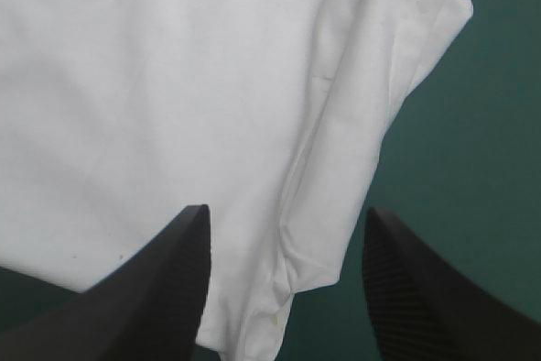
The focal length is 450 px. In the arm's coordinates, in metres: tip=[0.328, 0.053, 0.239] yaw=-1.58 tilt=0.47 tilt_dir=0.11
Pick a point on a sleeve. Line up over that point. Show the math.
Sleeve: pixel (412, 12)
Where the gripper would land: (297, 201)
Gap right in the picture ~ 0.065 m
Gap up in the picture ~ 0.111 m
Picture right, in the arm's axes = (cos(yaw), sin(yaw)) = (cos(-1.58), sin(-1.58)) = (-0.009, -1.000)
Picture up, in the arm's axes = (-sin(yaw), cos(yaw)) = (1.000, -0.009)
Move = gap right * picture right + gap up * picture up = 0.065 * (-0.009, -1.000) + 0.111 * (1.000, -0.009) = (0.110, -0.066) m
Goal = tip + move = (0.328, 0.053) + (0.110, -0.066) = (0.438, -0.013) m
Length of the move = sqrt(0.110**2 + (-0.066)**2) = 0.128 m
Lined up already (within 0.02 m)? 0.128 >= 0.02, so no
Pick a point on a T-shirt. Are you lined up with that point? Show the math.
T-shirt: pixel (231, 65)
Where the gripper would land: (297, 201)
Gap right in the picture ~ -0.044 m
Gap up in the picture ~ 0.084 m
Picture right, in the arm's axes = (cos(yaw), sin(yaw)) = (cos(-1.58), sin(-1.58)) = (-0.009, -1.000)
Picture up, in the arm's axes = (-sin(yaw), cos(yaw)) = (1.000, -0.009)
Move = gap right * picture right + gap up * picture up = -0.044 * (-0.009, -1.000) + 0.084 * (1.000, -0.009) = (0.084, 0.043) m
Goal = tip + move = (0.328, 0.053) + (0.084, 0.043) = (0.412, 0.096) m
Length of the move = sqrt(0.084**2 + 0.043**2) = 0.094 m
Lined up (within 0.02 m)? 0.094 >= 0.02, so no
